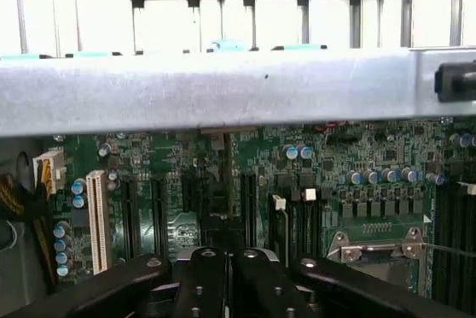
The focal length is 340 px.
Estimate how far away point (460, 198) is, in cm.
23.8
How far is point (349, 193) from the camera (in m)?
0.241
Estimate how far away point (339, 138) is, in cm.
23.2
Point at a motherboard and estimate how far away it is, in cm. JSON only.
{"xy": [344, 192], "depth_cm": 24.1}
